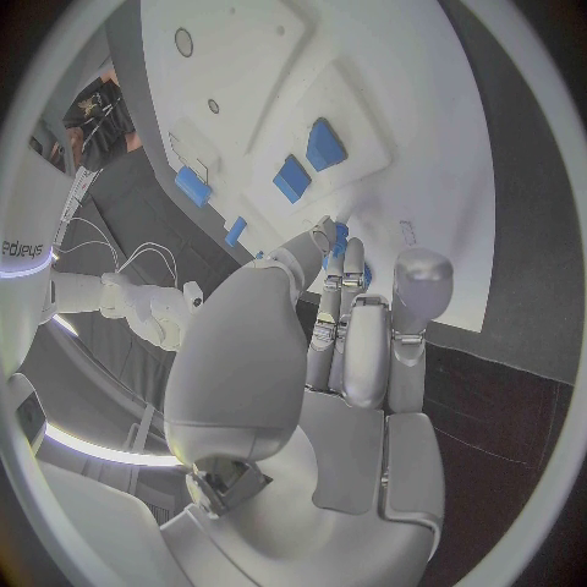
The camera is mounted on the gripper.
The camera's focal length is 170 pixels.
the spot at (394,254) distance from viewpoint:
125 millimeters
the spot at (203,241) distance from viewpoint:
1251 millimeters
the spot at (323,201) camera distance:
132 millimeters
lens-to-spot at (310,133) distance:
77 millimeters
